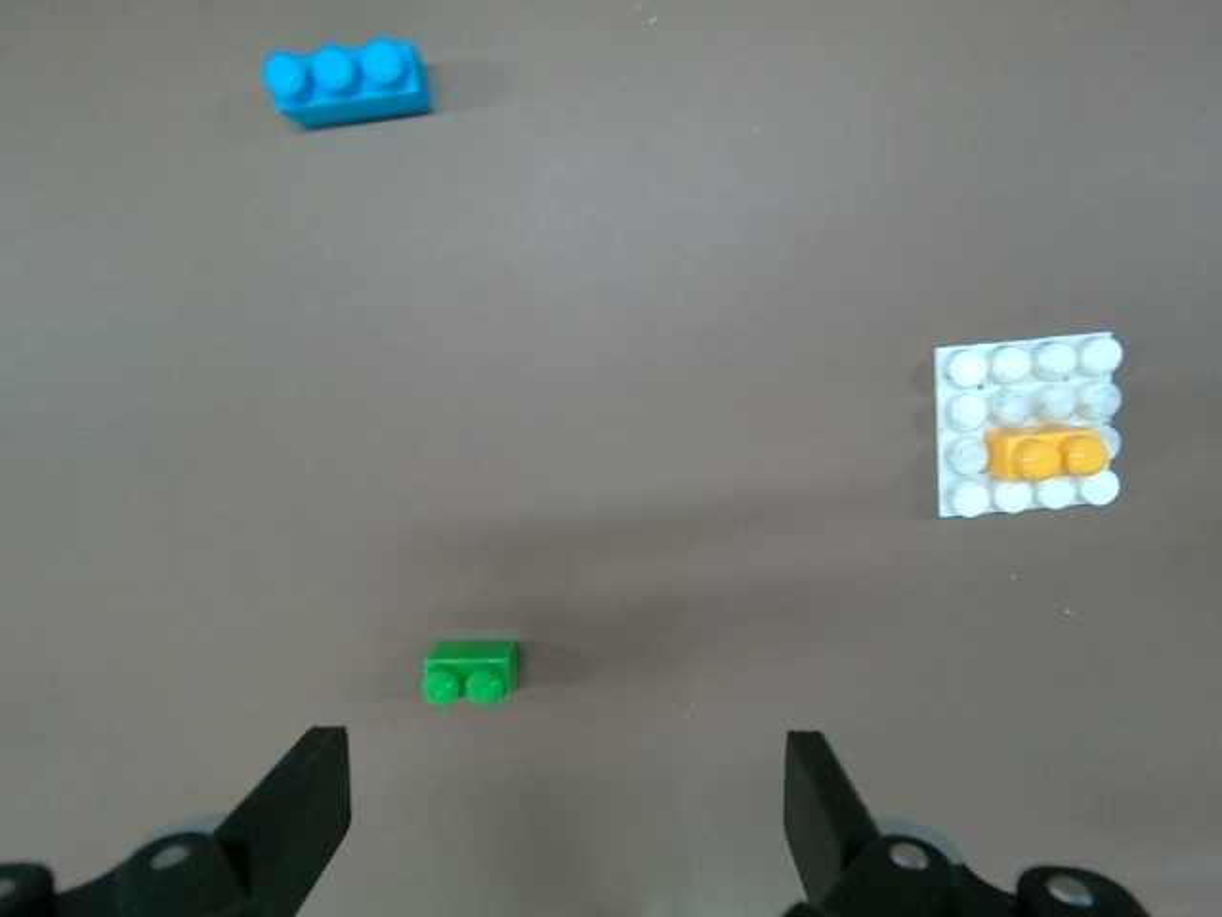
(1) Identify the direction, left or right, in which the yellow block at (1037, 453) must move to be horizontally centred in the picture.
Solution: left
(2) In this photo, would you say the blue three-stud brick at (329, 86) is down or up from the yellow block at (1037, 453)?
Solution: up
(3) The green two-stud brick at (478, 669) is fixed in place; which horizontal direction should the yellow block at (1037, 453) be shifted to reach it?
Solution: left
